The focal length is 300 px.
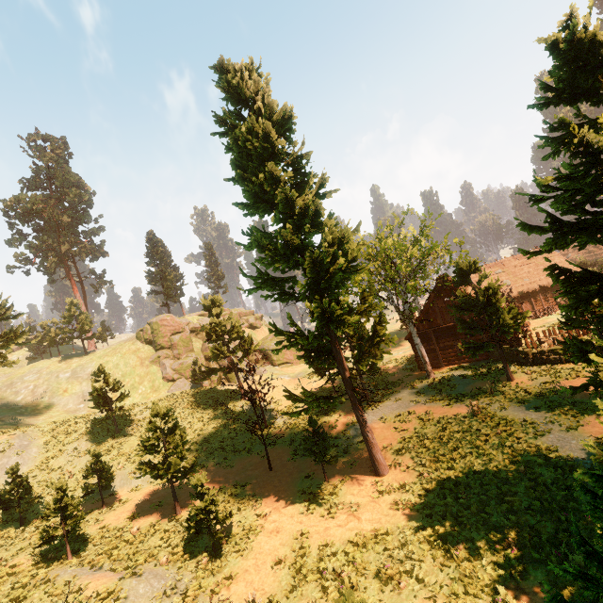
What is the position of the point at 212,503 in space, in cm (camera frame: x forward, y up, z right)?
(1444, -968, -426)

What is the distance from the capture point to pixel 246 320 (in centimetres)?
6081

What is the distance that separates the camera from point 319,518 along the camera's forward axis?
14.5m

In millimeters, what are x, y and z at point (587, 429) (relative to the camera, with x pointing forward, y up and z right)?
(13297, -5630, 12611)

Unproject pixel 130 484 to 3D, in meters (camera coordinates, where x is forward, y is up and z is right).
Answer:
(21.06, -12.80, -11.95)

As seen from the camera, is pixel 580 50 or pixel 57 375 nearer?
pixel 580 50

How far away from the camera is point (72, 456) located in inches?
955

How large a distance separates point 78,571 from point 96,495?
912cm

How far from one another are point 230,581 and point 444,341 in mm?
23618

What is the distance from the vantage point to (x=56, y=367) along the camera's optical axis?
4162cm

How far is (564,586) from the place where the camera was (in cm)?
838

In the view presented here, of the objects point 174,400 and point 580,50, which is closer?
point 580,50

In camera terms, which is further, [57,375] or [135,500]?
[57,375]

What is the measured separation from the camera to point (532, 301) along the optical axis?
38188 mm

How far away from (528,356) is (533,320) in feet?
55.5

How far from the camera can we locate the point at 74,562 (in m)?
13.8

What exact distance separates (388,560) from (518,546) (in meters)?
4.41

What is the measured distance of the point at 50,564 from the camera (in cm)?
1373

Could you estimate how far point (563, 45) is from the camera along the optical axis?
791 cm

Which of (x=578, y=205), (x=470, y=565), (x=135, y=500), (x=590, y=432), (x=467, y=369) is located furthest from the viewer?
(x=467, y=369)

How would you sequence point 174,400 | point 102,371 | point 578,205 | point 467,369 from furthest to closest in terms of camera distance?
1. point 174,400
2. point 102,371
3. point 467,369
4. point 578,205

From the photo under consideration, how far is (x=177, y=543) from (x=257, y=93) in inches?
938

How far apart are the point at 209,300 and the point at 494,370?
26000mm
